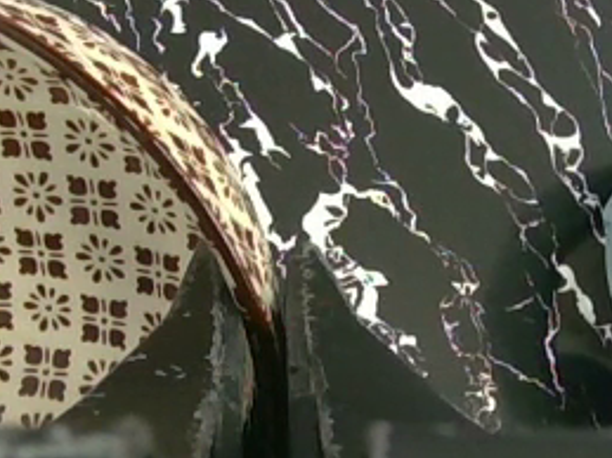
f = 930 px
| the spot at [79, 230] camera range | 167 millimetres. |
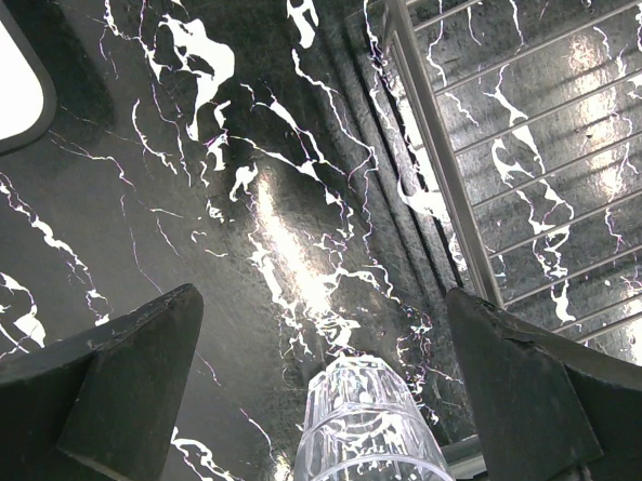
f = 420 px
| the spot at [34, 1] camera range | 198 millimetres. |
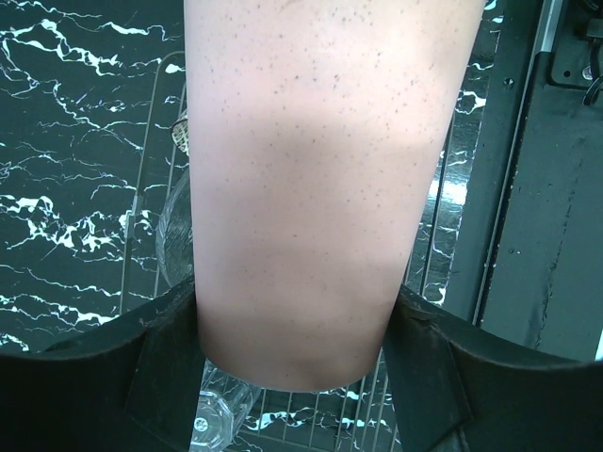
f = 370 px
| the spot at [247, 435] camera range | 447 millimetres. |
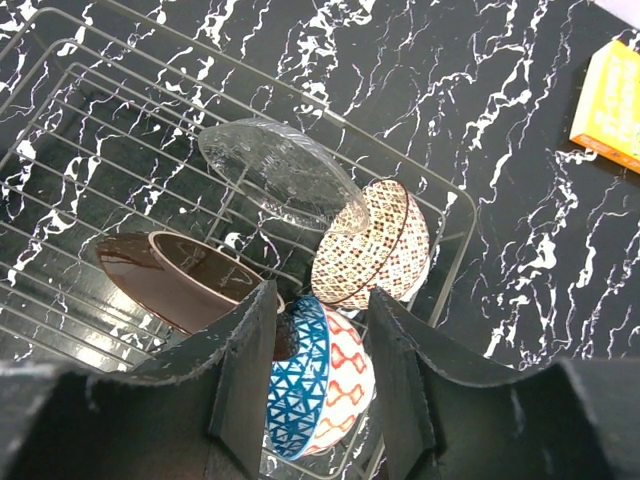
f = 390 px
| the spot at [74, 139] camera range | 379 millimetres. |
